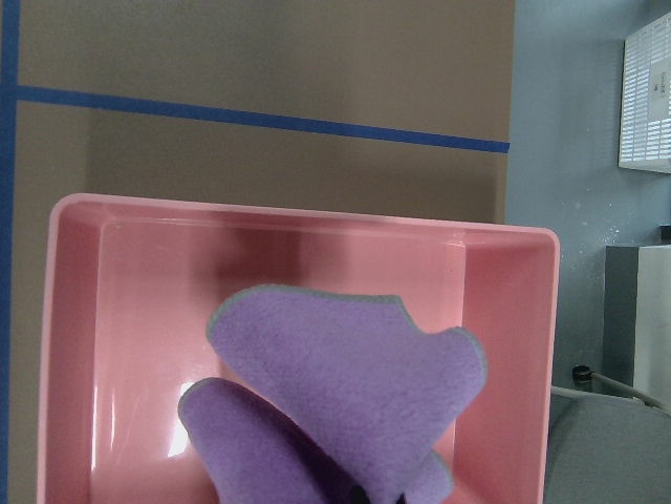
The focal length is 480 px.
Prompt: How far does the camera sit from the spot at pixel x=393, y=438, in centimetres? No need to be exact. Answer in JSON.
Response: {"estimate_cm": 14}

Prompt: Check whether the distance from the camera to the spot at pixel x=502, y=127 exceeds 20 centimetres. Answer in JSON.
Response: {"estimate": true}

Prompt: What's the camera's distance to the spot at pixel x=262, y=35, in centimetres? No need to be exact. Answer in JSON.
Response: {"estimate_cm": 38}

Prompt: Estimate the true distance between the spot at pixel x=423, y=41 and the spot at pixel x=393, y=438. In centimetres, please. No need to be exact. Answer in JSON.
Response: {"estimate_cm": 37}

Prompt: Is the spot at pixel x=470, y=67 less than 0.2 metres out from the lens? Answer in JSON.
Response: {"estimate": false}

